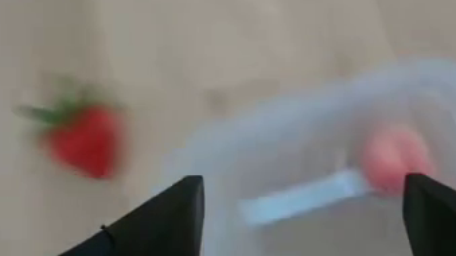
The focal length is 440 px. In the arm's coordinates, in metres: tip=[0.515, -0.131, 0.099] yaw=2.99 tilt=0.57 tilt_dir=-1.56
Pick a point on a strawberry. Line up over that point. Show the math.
Strawberry: pixel (84, 124)
Where the gripper would land: (302, 199)
Error right in the picture ≈ -0.095 m
Error up in the picture ≈ 0.031 m
Picture right, in the arm's axes = (cos(yaw), sin(yaw)) = (cos(2.99), sin(2.99)) = (-0.989, 0.151)
Picture up, in the arm's axes = (-sin(yaw), cos(yaw)) = (-0.151, -0.989)
Move = error right × picture right + error up × picture up = -0.095 × (-0.989, 0.151) + 0.031 × (-0.151, -0.989) = (0.089, -0.045) m
Target = tip + move = (0.515, -0.131) + (0.089, -0.045) = (0.604, -0.176) m
Length of the move = √(0.089² + (-0.045)²) = 0.100 m
Lined up before moving (within 0.02 m)? 0.100 ≥ 0.02, so no
